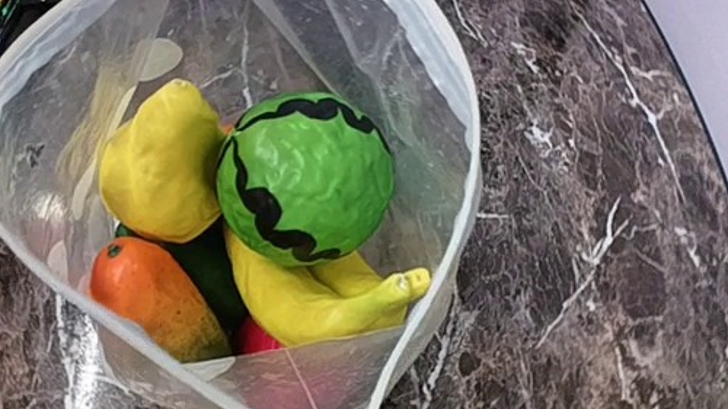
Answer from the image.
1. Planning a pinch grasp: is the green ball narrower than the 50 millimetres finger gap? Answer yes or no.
No
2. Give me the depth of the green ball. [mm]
187 millimetres
